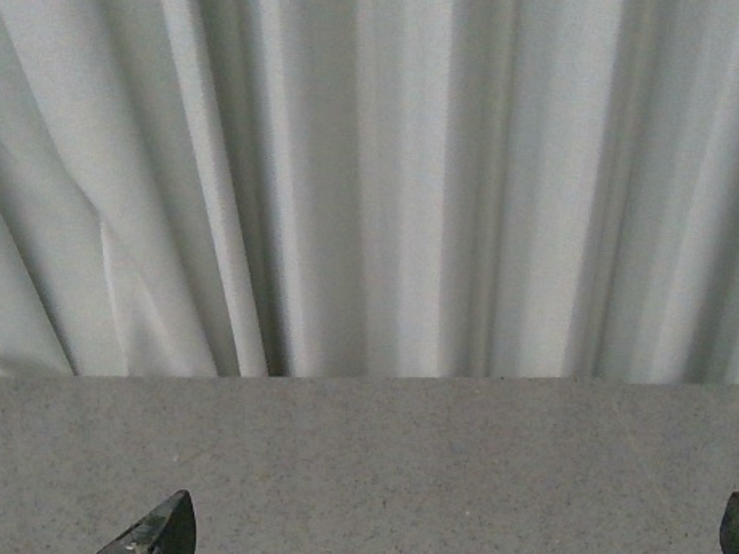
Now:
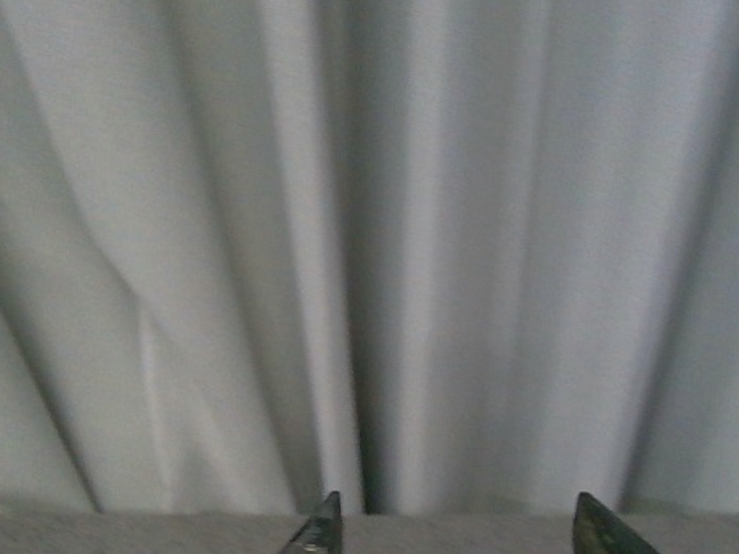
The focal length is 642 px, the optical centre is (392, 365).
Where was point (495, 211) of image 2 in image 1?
[339, 147]
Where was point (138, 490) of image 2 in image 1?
[105, 359]
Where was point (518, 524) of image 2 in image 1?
[376, 379]
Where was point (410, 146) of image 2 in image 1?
[269, 101]
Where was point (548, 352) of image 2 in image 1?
[391, 252]
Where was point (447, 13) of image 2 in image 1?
[279, 14]
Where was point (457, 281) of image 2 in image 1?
[313, 196]
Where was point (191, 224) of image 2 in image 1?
[128, 154]
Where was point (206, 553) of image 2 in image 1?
[150, 395]
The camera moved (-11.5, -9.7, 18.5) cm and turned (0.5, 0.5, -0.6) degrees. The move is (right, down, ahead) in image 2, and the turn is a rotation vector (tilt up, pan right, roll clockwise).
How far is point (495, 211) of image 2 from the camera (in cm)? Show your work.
Match in image 1: (339, 147)
Lens distortion: small
Without the rotation = (339, 147) rotated by (-0.5, -0.5, 0.6) degrees = (336, 153)
Disparity in x = 336 − 495 = -159 px
Pixels from centre = 336 − 392 = -56 px
Depth = (focal length × move right − pixels from centre × move ahead) ÷ disparity = (642 × (-11.5) − (-56) × 18.5) ÷ (-159) = (-7383 − (-1036)) ÷ (-159) = -6347 ÷ (-159) = 39.9 cm
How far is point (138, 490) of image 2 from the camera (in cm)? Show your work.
Match in image 1: (105, 359)
Lens distortion: small
Without the rotation = (105, 359) rotated by (-0.5, -0.5, 0.6) degrees = (98, 362)
Disparity in y = 362 − 490 = -128 px
Pixels from centre = 362 − 365 = -3 px
Depth = (focal length × move down − pixels from centre × move ahead) ÷ disparity = (642 × (-9.7) − (-3) × 18.5) ÷ (-128) = (-6227.4 − (-55.5)) ÷ (-128) = -6171.9 ÷ (-128) = 48.2 cm
